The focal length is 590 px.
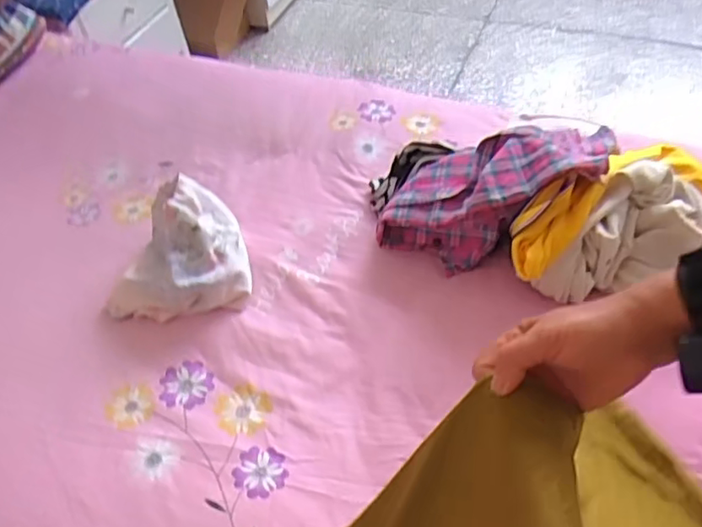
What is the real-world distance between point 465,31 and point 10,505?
188.6 cm

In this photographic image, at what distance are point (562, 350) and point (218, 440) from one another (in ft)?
1.514

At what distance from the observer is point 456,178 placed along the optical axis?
2.675 ft

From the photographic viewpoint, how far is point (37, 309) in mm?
861

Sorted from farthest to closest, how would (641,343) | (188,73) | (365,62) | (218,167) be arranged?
1. (365,62)
2. (188,73)
3. (218,167)
4. (641,343)

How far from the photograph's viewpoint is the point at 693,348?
36.4 cm

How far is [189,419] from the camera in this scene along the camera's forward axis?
28.65 inches

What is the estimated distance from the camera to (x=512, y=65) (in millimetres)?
1902

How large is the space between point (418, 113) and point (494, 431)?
2.464ft

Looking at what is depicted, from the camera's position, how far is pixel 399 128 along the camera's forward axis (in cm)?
101.8

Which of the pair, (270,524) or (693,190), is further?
(693,190)

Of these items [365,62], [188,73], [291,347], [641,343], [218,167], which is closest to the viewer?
[641,343]

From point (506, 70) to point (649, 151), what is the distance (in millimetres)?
1144

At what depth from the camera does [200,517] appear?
648mm

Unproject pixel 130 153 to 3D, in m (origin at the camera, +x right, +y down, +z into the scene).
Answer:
(-0.388, -0.194, 1.045)

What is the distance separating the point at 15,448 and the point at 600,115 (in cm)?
173.0

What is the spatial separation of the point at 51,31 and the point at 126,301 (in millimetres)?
883

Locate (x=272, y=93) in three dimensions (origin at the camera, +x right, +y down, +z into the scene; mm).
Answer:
(-146, -317, 1110)

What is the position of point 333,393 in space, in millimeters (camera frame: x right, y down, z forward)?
(-22, 164, 747)

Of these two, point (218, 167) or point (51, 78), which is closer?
point (218, 167)

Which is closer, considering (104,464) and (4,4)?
(104,464)

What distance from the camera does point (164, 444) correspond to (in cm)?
70.5

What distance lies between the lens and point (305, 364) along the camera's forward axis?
0.771 meters
